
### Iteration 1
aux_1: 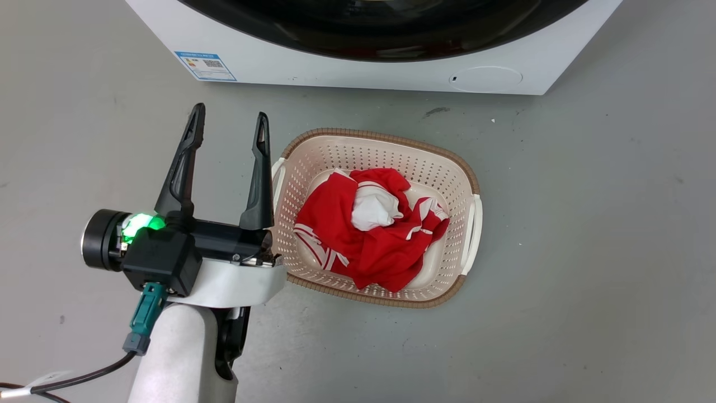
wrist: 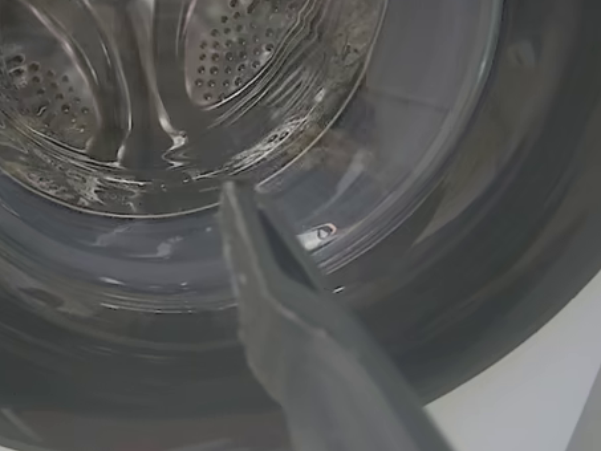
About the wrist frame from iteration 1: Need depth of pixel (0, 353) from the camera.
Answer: 13.6 in.
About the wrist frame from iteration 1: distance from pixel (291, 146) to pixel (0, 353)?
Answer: 8.8 in.

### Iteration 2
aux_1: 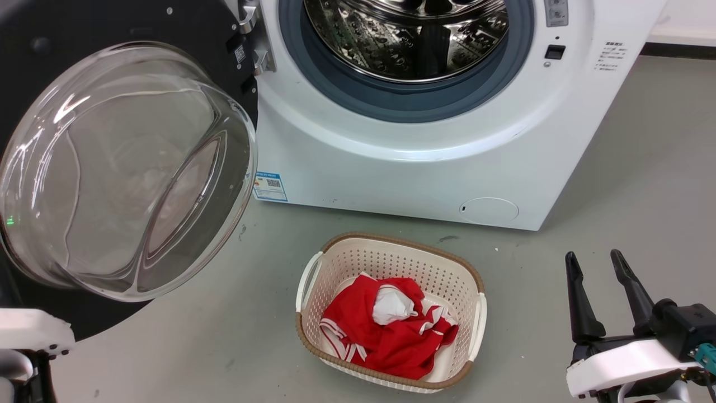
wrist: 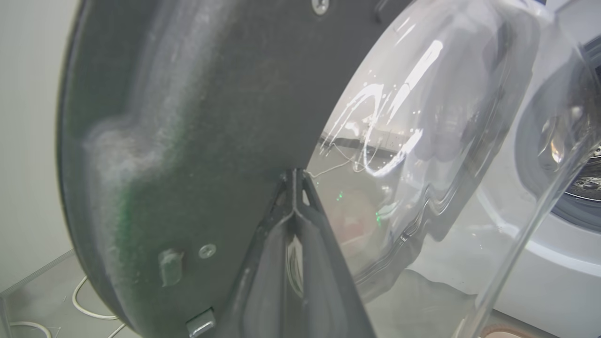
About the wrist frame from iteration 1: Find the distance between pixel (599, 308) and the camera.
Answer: 20.3 in.
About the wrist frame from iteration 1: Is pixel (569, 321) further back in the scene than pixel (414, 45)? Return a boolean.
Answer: True
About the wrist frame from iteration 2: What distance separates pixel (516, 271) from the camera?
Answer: 17.5 in.
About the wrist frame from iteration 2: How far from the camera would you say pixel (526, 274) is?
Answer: 17.1 in.
